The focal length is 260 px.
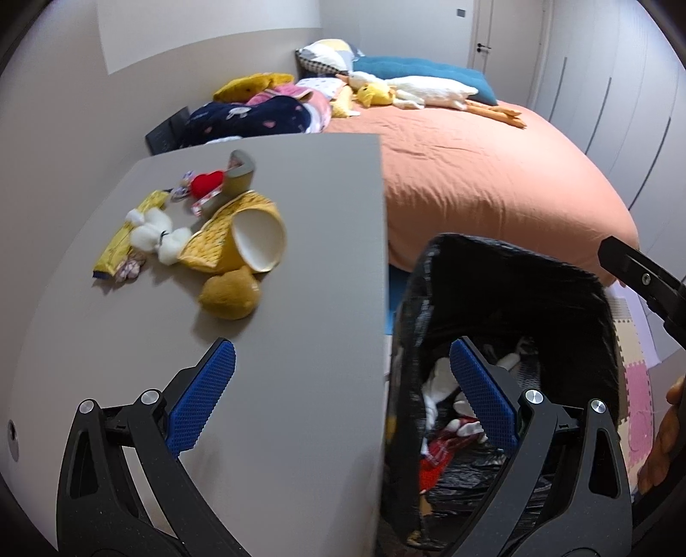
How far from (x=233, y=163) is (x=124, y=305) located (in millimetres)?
177

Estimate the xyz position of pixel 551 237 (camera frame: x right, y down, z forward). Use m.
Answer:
(0.789, -0.136, 0.783)

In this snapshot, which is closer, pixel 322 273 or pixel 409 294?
pixel 322 273

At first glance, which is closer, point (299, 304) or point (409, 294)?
point (299, 304)

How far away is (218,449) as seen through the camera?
0.13m

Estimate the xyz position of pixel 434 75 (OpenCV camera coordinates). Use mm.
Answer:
(590, -1298, 1306)

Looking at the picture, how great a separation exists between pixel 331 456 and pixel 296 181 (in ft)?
0.89

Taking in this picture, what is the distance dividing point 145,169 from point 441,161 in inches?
35.49

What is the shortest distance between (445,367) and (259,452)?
1.118 ft

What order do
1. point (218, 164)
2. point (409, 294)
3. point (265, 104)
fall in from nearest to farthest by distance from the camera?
point (409, 294) → point (218, 164) → point (265, 104)

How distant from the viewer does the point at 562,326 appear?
0.34 meters

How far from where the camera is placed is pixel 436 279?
342mm

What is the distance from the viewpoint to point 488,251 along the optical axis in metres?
0.31

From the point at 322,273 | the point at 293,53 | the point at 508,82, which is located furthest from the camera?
the point at 508,82

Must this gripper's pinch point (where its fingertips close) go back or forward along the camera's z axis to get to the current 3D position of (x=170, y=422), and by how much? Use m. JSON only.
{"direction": "back", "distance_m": 0.074}

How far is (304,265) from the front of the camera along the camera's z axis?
0.21 metres

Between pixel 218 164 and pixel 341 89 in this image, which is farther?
pixel 341 89

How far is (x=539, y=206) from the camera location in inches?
29.52

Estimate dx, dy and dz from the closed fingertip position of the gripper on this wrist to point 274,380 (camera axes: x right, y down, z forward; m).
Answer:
(-0.045, 0.035, 0.027)

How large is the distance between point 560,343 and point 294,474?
0.47 metres

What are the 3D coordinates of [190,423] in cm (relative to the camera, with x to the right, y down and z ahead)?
(-5.1, 5.0, 6.6)

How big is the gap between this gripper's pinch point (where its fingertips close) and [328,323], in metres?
0.05

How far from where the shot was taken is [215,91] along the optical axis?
605 mm

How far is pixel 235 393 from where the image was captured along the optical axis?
15.1 cm

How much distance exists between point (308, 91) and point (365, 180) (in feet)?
2.12

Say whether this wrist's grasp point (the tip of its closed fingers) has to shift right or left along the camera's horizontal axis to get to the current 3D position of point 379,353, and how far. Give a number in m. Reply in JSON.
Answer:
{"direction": "right", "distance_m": 0.023}

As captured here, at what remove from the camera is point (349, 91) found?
1278 millimetres
